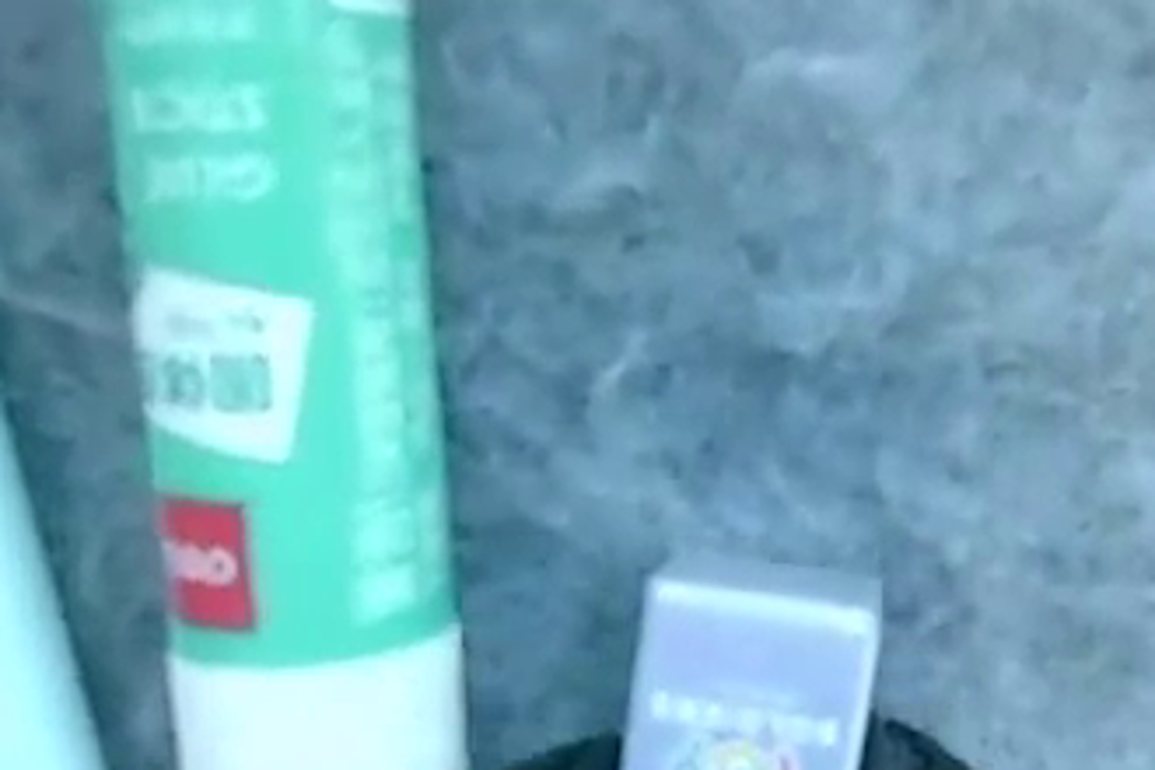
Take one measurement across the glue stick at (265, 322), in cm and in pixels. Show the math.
Actual size ≈ 1.8 cm
Endpoints: (135, 338), (427, 303)
Size in the image = √((427 − 135)² + (338 − 303)²) = 294 px
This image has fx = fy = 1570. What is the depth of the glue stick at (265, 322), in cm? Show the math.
Distance = focal length × actual size / size in the image = 1570 × 1.8 / 294 = 9.6 cm
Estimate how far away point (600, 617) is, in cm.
12.1
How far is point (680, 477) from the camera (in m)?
0.118
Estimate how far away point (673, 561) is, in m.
0.115
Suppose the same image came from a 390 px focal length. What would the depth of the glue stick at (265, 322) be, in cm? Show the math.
Distance = focal length × actual size / size in the image = 390 × 1.8 / 294 = 2.4 cm
